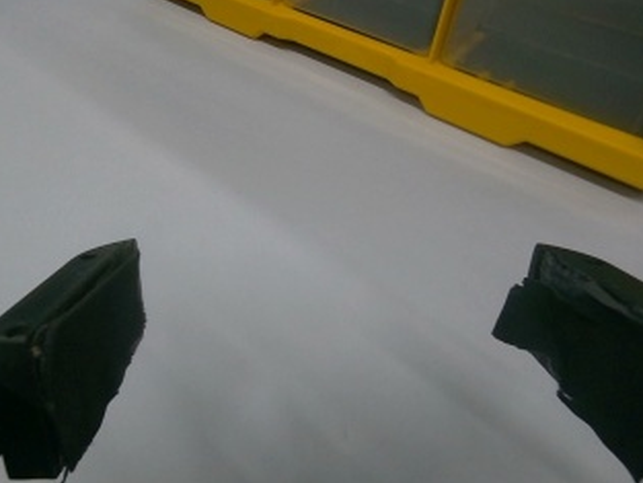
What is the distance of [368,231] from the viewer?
0.658 feet

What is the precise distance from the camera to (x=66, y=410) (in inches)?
2.50

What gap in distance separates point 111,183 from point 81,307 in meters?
0.16

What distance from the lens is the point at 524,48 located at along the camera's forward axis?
0.23m

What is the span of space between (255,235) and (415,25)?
6.26 inches

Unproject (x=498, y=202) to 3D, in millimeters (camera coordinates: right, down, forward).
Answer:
(84, -19, 221)

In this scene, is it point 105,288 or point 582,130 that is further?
point 582,130

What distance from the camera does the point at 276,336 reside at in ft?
0.53

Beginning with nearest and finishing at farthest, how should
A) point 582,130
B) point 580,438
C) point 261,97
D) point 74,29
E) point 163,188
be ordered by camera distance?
point 580,438, point 163,188, point 582,130, point 261,97, point 74,29

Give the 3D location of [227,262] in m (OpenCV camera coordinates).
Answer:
(-0.039, 0.008, 0.181)

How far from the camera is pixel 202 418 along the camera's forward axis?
138 millimetres

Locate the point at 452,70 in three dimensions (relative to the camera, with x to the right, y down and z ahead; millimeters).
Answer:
(73, -96, 256)

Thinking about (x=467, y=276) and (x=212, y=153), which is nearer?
(x=467, y=276)

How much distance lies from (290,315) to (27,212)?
0.13m

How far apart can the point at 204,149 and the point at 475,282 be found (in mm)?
146

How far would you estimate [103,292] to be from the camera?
73mm

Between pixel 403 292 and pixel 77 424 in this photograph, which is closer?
pixel 77 424

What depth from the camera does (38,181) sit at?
202 mm

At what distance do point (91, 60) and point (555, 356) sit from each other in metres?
0.31

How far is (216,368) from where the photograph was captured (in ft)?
0.49

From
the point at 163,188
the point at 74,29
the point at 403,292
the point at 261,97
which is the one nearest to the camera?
the point at 403,292

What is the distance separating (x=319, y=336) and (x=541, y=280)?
8.9 cm

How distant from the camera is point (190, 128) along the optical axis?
0.790 feet
